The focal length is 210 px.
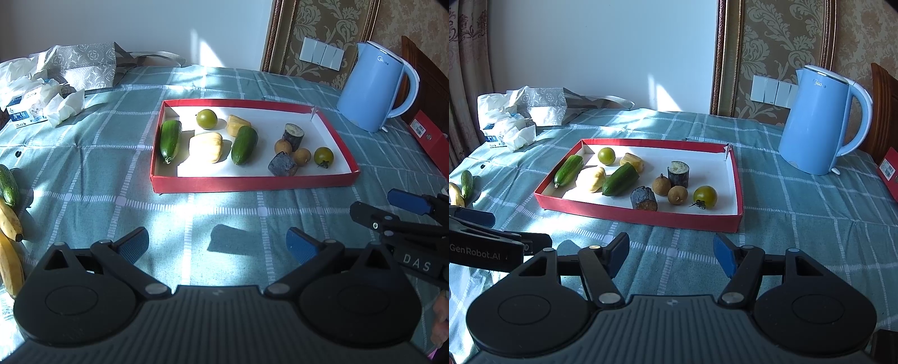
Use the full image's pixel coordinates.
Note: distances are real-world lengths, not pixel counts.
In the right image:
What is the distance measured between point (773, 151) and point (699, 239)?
328 millimetres

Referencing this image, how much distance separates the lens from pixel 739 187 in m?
0.301

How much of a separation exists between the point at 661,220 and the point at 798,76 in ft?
1.444

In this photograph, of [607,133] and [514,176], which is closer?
[514,176]

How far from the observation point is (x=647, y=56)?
0.671 meters

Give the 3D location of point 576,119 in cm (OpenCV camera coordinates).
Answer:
(-30.0, -21.4, 59.4)

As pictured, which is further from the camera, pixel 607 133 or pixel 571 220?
pixel 607 133

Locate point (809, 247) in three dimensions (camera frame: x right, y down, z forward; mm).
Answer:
(204, 92, 253)

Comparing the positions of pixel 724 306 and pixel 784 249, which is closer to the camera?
pixel 724 306

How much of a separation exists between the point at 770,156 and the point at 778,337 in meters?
0.471

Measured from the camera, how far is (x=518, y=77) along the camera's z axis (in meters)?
0.783

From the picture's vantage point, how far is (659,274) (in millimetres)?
232

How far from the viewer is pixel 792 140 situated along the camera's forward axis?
41.3 centimetres

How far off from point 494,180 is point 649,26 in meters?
0.691

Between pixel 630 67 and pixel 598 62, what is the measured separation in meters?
0.145

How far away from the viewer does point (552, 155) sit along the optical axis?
1.428 ft

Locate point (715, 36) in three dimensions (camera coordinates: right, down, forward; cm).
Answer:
(13.7, -46.6, 52.1)

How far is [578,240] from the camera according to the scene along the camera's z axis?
264mm

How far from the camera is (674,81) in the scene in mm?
720

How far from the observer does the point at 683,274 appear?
0.233m

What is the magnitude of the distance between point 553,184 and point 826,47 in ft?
2.817

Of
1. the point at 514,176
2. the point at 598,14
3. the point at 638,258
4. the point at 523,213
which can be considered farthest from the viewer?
the point at 598,14

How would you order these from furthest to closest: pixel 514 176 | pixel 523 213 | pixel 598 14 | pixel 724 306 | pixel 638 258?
pixel 598 14 > pixel 514 176 > pixel 523 213 > pixel 638 258 > pixel 724 306
